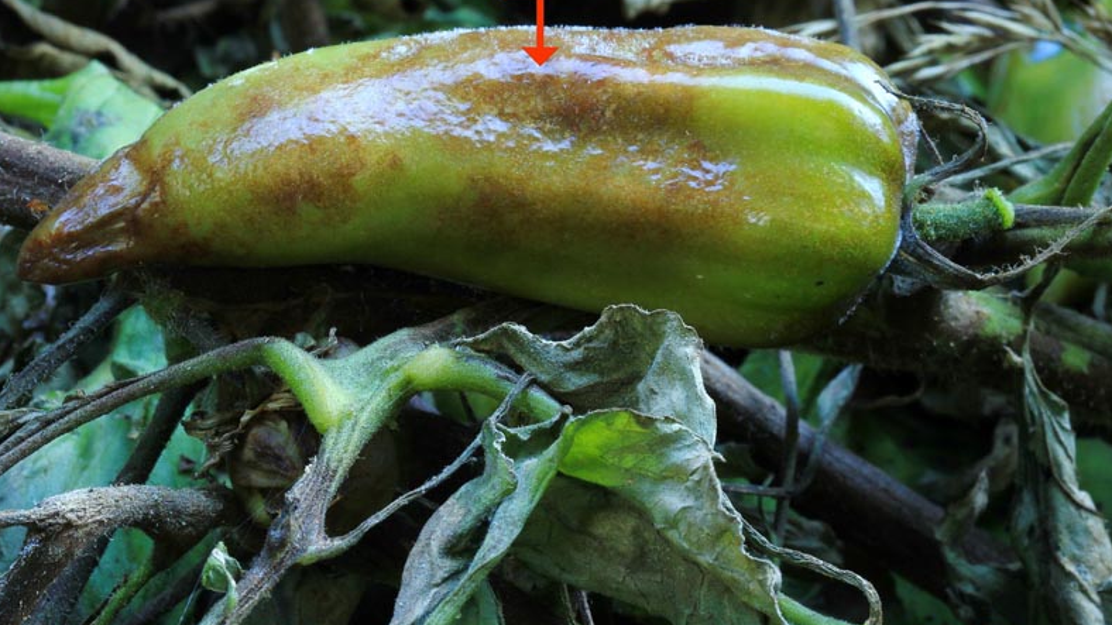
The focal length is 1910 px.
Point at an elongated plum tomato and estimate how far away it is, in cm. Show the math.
Pixel: (528, 175)
Edges: (34, 232), (909, 161)
Apparent size = √((909 − 34)² + (232 − 161)²) = 878 px
Physical size ≈ 12.2 cm
Depth = focal length × physical size / apparent size = 1910 × 12.2 / 878 = 26.5 cm
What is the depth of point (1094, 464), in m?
0.349
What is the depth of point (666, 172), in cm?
26.3
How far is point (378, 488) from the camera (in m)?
0.264
